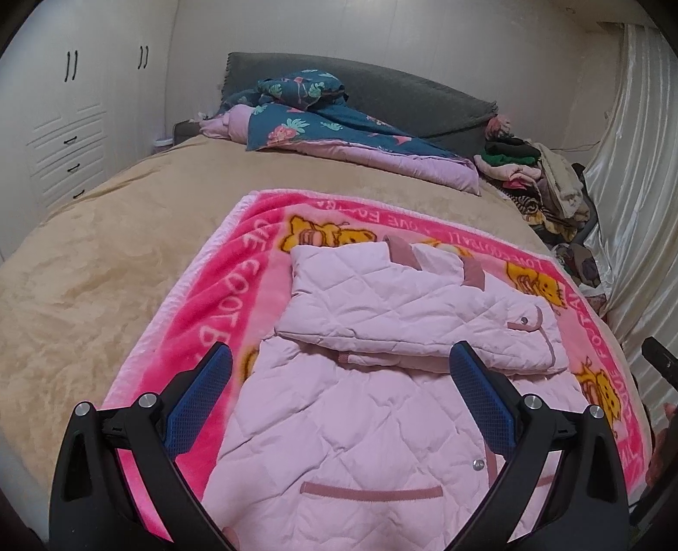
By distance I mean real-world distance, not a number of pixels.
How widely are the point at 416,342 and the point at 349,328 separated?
0.08 metres

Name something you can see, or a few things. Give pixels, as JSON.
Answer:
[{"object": "flat band", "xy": [371, 494]}]

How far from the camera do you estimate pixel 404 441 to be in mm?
242

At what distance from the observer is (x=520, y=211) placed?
4.754 ft

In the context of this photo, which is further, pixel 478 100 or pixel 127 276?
pixel 478 100

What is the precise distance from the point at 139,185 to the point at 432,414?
3.404 ft

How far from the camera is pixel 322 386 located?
0.927ft

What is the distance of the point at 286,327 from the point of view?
319 millimetres

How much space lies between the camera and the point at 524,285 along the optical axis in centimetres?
61.0

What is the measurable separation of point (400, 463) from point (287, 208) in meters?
0.57

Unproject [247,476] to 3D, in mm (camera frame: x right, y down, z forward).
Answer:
(-82, 180, 178)

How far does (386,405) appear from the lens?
27.7cm

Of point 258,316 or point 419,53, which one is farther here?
point 419,53

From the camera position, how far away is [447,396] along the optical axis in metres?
0.30

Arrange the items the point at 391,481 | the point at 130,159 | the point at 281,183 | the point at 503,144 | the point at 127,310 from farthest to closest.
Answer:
the point at 130,159
the point at 503,144
the point at 281,183
the point at 127,310
the point at 391,481

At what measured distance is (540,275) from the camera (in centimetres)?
63.1

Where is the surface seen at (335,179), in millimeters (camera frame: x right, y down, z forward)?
(-14, -365, 975)

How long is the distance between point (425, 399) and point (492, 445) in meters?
0.25
